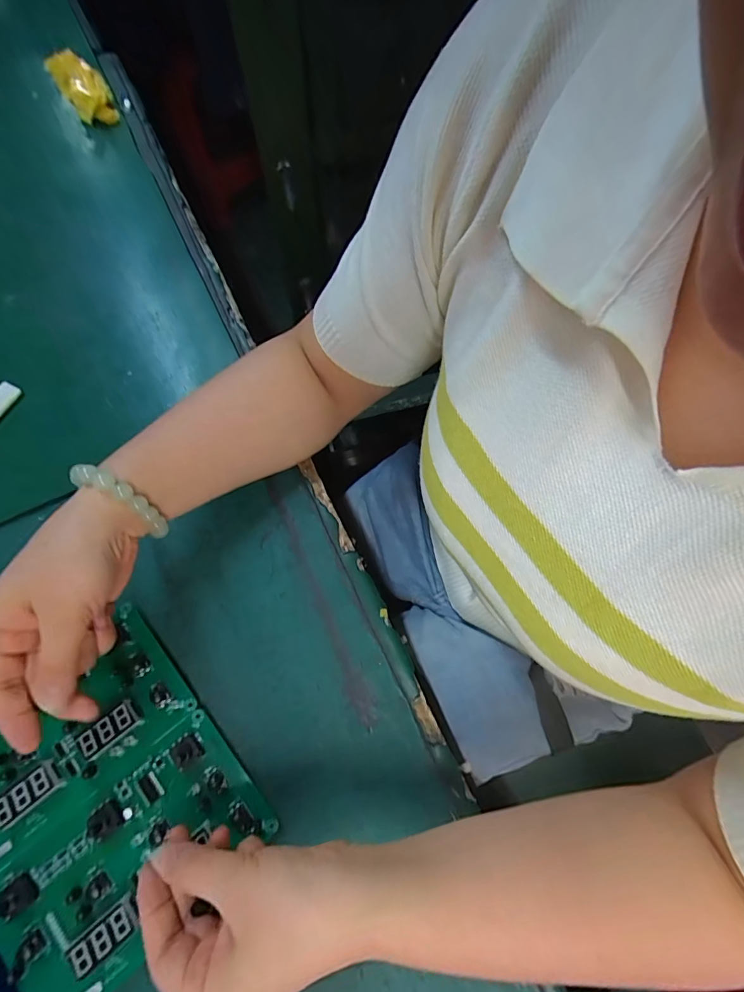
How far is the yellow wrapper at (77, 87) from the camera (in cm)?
51.5
